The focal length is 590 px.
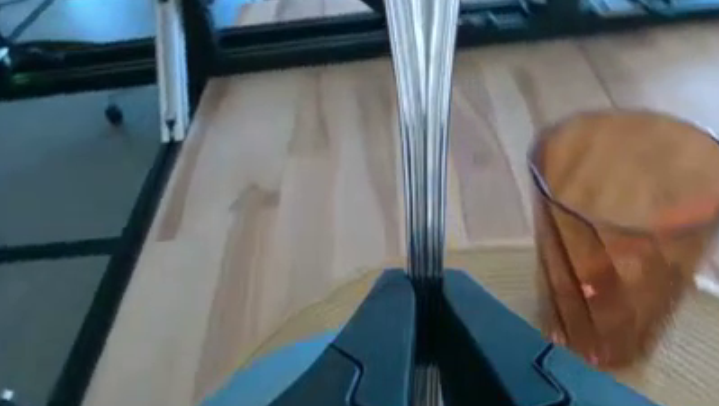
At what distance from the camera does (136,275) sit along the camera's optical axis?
0.401m

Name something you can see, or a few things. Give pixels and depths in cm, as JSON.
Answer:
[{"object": "metal fork", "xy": [418, 44], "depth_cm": 10.3}]

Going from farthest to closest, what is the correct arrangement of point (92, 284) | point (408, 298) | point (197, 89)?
point (197, 89) > point (92, 284) > point (408, 298)

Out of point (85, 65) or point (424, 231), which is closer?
point (424, 231)

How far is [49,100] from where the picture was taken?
25.53 inches

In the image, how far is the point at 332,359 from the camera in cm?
7.2

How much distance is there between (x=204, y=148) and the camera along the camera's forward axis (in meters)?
0.502

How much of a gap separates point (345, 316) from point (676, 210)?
0.604 feet

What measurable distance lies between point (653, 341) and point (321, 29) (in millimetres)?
445

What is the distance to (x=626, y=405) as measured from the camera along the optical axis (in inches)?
2.39

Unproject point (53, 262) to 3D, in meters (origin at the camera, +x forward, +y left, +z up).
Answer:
(0.458, 0.235, -0.046)

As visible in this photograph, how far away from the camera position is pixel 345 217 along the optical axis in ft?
1.370

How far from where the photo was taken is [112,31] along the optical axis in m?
0.644

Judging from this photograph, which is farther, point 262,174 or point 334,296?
point 262,174

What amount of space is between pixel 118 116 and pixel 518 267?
1.402ft

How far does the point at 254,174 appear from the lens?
18.40 inches

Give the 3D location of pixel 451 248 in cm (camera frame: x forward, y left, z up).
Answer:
(38.3, -6.0, -2.9)

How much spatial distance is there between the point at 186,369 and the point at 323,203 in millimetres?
151
